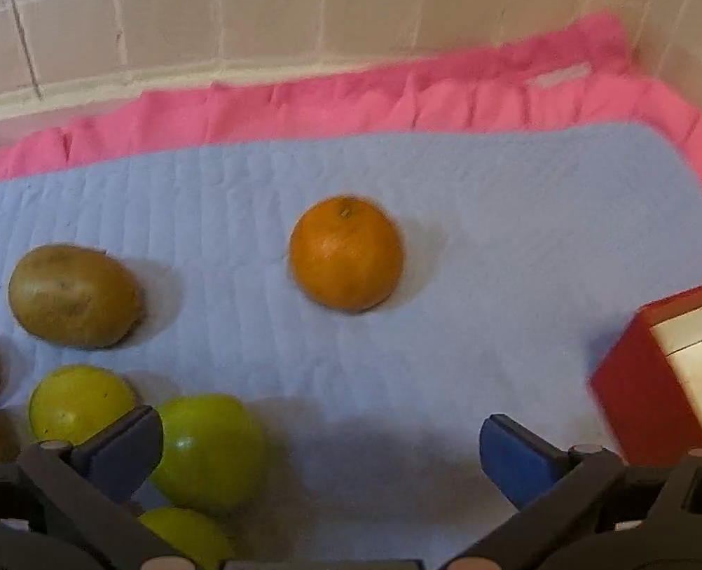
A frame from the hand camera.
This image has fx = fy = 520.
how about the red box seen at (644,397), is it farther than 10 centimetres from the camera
Yes
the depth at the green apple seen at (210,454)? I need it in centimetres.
18.1 centimetres
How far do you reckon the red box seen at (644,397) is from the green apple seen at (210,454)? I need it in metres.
0.186 metres
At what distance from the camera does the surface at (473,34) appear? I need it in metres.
0.382 metres
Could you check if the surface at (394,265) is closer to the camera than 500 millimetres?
Yes
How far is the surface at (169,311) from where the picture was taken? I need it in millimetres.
258 millimetres
